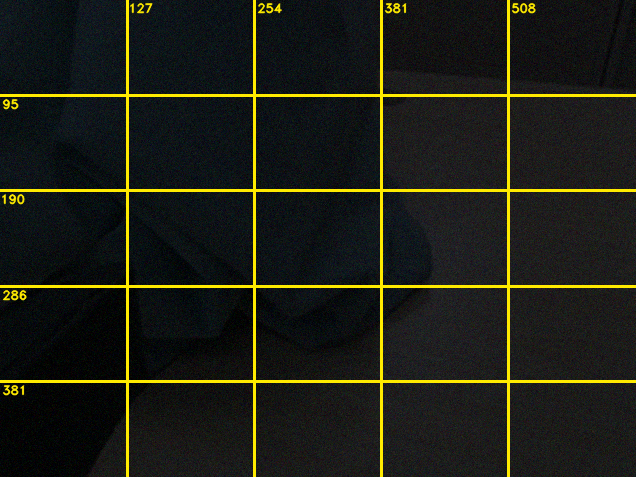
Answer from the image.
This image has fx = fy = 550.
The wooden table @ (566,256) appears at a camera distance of 25.6 cm.
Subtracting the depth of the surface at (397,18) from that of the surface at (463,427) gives -139.1 cm.
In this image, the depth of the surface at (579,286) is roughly 23.6 cm.
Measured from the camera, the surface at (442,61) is 158.1 cm away.
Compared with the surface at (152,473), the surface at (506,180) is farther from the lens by 15.4 cm.
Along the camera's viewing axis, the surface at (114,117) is 15.8 cm out.
